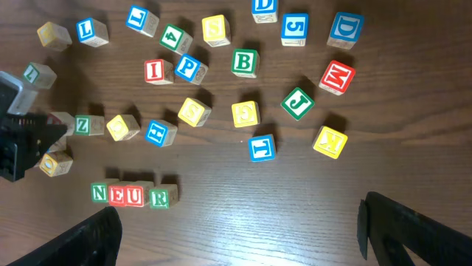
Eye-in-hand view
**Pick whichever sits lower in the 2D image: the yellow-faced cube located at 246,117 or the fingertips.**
the fingertips

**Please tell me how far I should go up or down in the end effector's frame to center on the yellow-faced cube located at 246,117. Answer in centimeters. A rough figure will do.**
4 cm down

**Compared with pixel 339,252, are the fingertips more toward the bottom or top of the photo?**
top

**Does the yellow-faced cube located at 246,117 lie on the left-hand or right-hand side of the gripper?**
right

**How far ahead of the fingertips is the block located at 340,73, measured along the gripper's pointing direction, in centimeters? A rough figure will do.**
21 cm

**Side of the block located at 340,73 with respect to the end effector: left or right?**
right

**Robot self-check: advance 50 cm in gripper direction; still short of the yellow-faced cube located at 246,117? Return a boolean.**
false

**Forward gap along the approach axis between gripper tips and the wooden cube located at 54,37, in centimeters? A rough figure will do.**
33 cm

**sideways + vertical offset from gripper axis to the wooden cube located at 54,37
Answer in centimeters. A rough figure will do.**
29 cm to the left and 5 cm up

